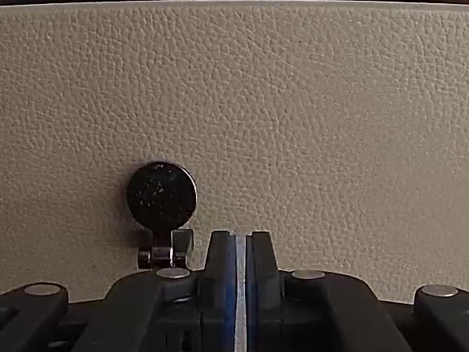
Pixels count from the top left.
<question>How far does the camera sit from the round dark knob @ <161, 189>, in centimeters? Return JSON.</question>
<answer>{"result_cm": 18.0}</answer>
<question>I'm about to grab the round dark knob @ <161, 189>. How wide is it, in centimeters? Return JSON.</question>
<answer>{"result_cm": 2.2}</answer>
